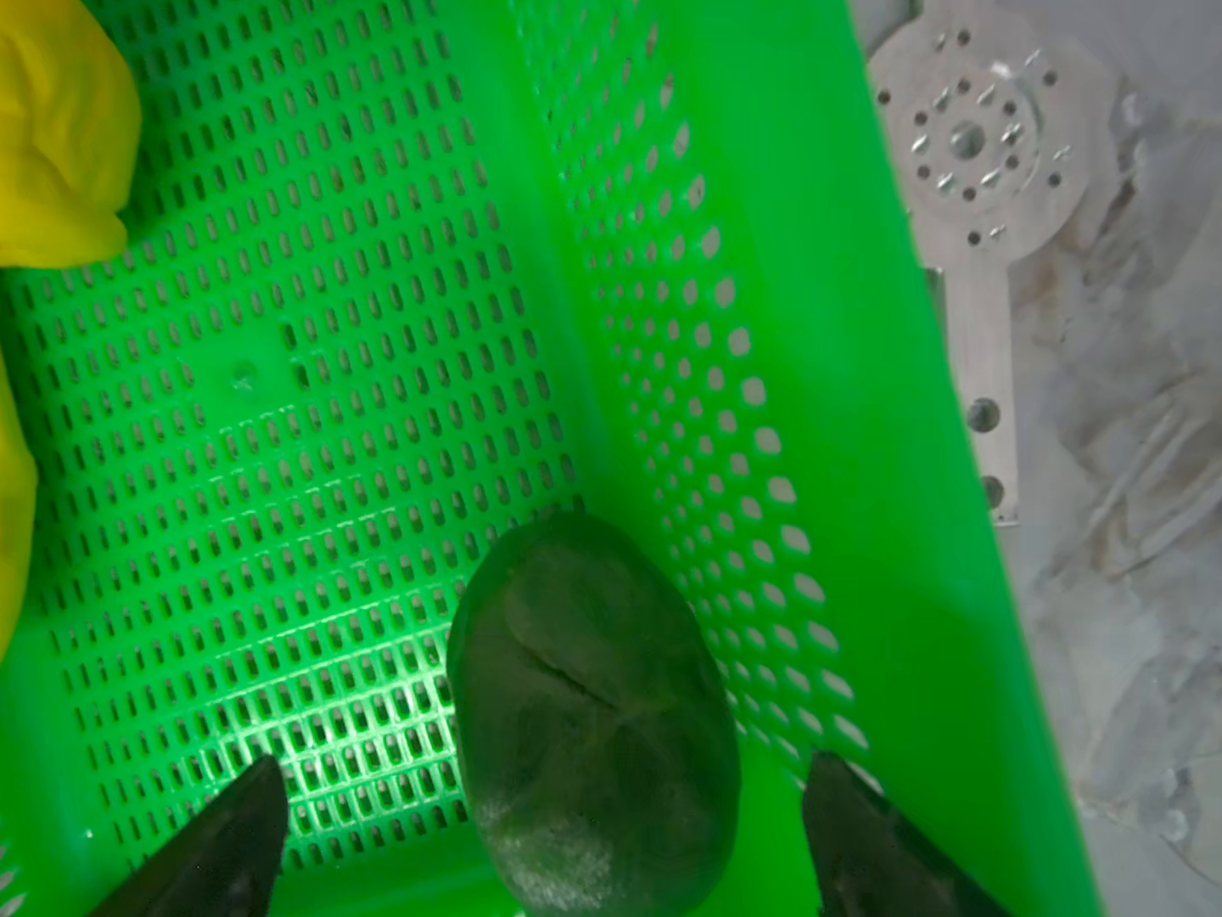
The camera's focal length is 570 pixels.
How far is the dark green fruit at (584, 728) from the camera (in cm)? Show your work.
Actual size ≈ 5.5 cm
Opposite edges: (461, 767), (721, 687)
Apparent size = √((721 - 461)² + (767 - 687)²) = 272 px
Distance from the camera = focal length · actual size / apparent size = 570 · 5.5 / 272 = 11.5 cm
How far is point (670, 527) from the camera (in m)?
0.134
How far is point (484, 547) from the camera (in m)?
0.160
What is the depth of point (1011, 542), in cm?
16.1
